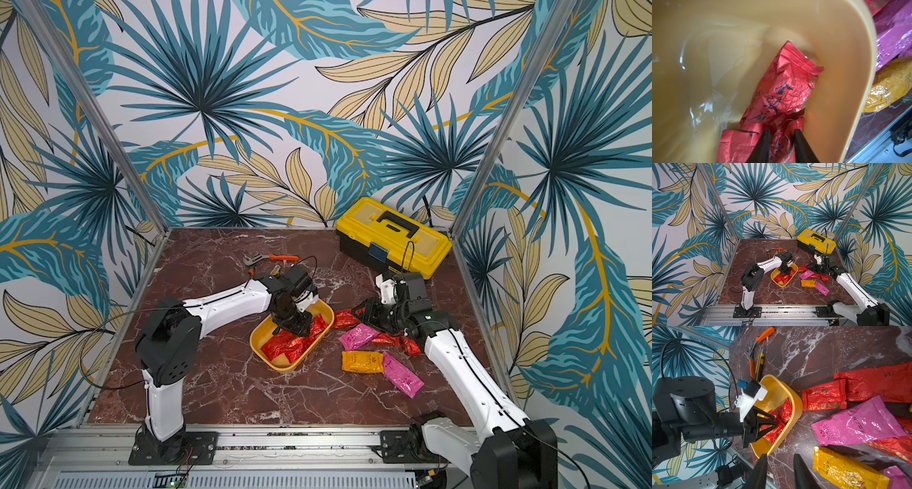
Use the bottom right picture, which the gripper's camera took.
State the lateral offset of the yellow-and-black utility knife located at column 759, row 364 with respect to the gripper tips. left 3.4 inches
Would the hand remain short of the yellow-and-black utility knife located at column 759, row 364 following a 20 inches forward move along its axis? no
